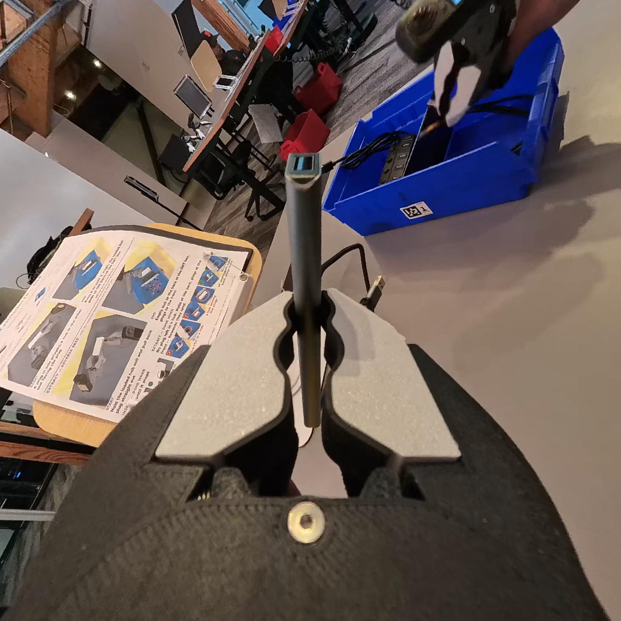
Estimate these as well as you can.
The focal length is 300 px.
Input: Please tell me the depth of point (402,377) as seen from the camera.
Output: 8 centimetres
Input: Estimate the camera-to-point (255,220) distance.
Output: 335 centimetres
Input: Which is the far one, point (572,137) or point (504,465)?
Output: point (572,137)
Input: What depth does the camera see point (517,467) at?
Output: 6 centimetres
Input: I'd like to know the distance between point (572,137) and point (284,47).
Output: 325 centimetres
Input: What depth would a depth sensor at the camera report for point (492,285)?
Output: 35 centimetres
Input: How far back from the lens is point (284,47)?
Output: 272 centimetres
